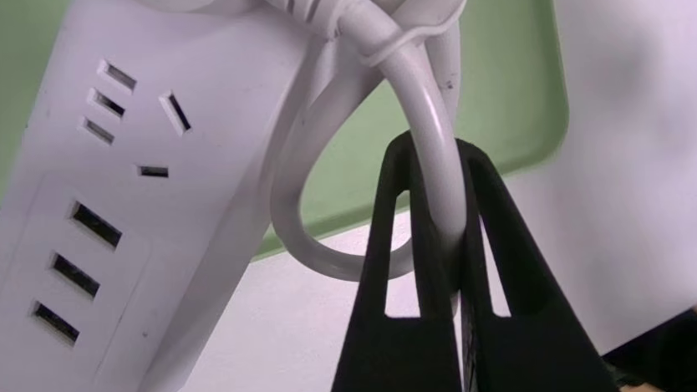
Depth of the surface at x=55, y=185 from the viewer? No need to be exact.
approximately 17 cm
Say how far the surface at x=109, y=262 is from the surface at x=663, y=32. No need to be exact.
approximately 41 cm
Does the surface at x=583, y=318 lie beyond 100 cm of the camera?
no
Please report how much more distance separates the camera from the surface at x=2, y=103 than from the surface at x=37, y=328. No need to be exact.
approximately 9 cm
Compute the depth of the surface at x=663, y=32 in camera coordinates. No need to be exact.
approximately 39 cm
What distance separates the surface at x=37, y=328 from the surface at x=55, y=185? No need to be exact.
approximately 4 cm
